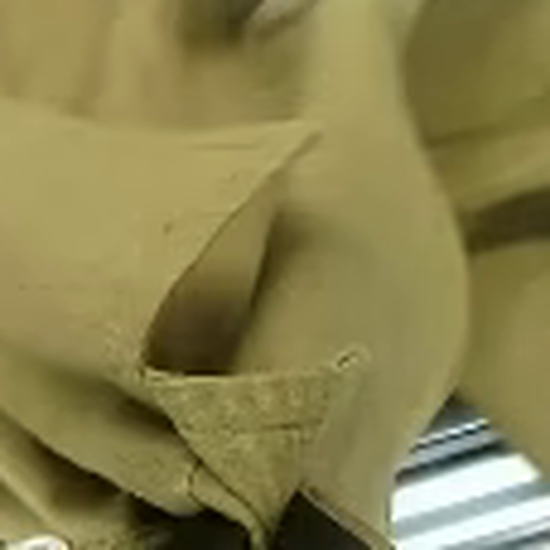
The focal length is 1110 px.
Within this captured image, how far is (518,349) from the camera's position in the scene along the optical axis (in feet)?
1.53

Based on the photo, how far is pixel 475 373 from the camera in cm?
46.9

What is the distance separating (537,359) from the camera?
1.525 ft

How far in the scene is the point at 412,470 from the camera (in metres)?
0.48

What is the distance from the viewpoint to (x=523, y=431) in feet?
1.52

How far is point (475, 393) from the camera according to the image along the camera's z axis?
18.42 inches

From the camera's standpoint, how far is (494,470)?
0.47 meters

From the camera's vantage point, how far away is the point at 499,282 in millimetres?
469

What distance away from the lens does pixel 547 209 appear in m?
0.46
